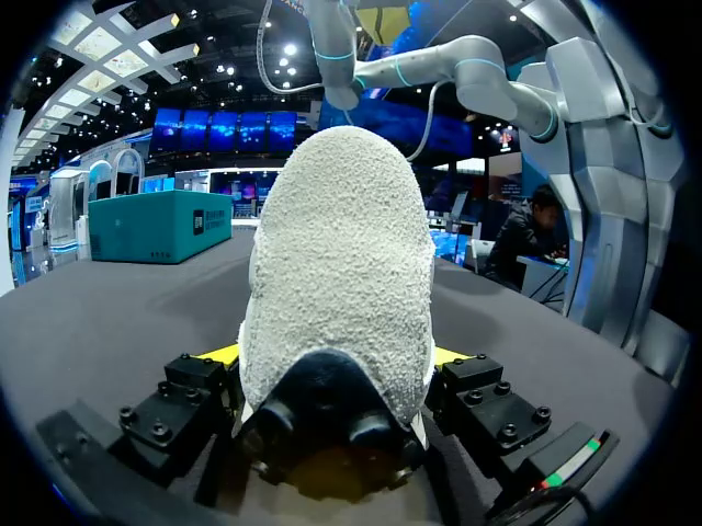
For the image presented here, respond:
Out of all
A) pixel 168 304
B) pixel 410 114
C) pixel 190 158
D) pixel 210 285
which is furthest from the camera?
pixel 190 158

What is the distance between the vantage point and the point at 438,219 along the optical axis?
104.51 inches

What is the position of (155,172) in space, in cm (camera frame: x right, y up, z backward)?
(-467.3, 223.3, -402.0)

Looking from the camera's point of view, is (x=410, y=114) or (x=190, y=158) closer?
(x=410, y=114)

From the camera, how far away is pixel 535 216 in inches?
39.71

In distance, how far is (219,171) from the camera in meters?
4.536

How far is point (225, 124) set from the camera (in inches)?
165.00

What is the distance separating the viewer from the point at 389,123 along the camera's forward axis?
237.9 cm

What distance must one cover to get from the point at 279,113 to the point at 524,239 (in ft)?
17.717

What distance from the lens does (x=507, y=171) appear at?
336.2 cm

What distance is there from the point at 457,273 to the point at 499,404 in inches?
17.17

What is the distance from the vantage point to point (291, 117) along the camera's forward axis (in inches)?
179.31

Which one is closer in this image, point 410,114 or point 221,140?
point 410,114

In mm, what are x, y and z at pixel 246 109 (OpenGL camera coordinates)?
(-2272, 3589, -4213)

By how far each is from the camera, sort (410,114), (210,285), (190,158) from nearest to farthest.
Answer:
(210,285)
(410,114)
(190,158)

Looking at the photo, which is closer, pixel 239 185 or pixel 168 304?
pixel 168 304

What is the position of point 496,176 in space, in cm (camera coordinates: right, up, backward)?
(305.2, 170.9, -367.8)

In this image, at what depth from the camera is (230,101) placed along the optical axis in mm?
4036

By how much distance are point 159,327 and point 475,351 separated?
288 mm

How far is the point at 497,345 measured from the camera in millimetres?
174

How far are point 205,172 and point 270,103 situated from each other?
2.218m

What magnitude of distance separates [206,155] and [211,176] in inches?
21.98

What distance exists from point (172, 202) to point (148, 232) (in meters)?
0.084
